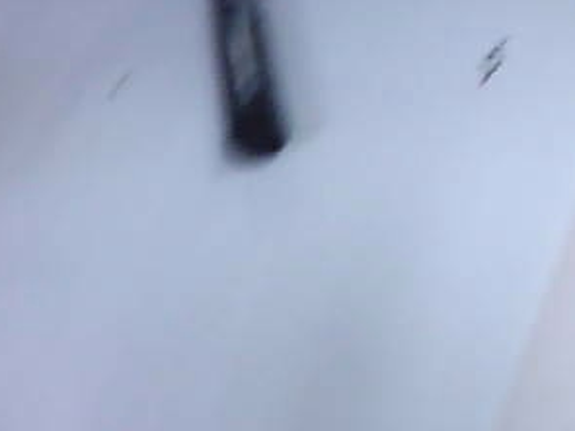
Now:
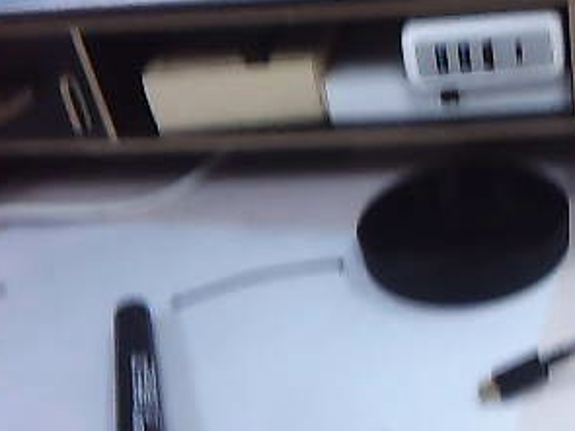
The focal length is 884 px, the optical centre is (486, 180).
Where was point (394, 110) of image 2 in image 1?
out of view
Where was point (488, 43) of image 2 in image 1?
out of view
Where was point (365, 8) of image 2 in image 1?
out of view
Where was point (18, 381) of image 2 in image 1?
out of view
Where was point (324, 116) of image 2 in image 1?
out of view
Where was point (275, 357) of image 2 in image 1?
out of view
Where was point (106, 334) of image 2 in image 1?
out of view
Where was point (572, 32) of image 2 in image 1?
out of view
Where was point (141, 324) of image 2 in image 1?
out of view
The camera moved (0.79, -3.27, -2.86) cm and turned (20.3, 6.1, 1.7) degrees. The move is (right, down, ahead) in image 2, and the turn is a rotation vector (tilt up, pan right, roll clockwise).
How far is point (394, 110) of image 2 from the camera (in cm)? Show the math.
Same point in image 1: out of view, so can't triangulate
Estimated depth ≈ 45.4 cm
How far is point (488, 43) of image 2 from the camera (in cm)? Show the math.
Same point in image 1: out of view, so can't triangulate
Estimated depth ≈ 41.7 cm
